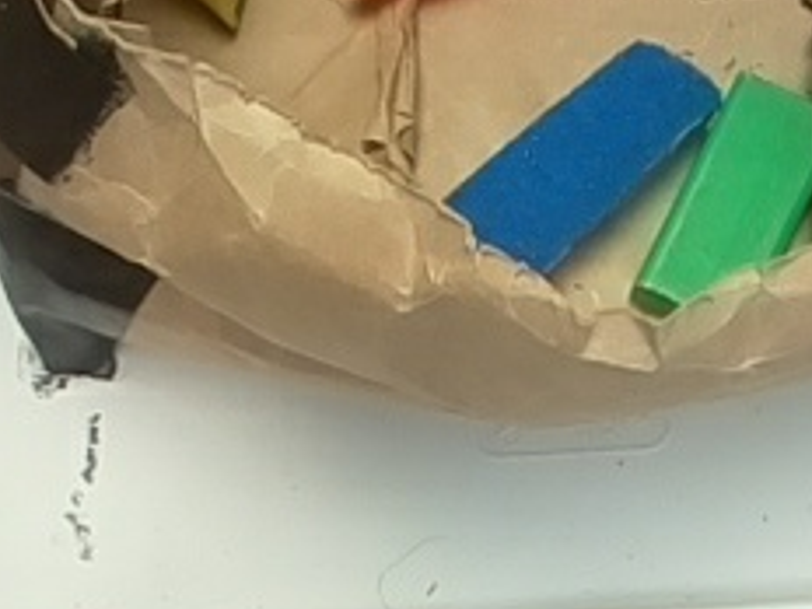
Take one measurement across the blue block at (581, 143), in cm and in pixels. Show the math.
True size ≈ 2.8 cm
Endpoints: (551, 110), (630, 199)
Size in the image = √((630 − 551)² + (199 − 110)²) = 119 px
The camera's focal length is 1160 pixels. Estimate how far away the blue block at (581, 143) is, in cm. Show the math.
Distance from the camera = focal length × true size / size in the image = 1160 × 2.8 / 119 = 27.3 cm
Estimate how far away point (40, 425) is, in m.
0.28
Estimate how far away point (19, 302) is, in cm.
25.6
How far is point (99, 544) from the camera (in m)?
0.28
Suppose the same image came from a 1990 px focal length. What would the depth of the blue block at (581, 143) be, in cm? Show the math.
Distance from the camera = focal length × true size / size in the image = 1990 × 2.8 / 119 = 46.8 cm
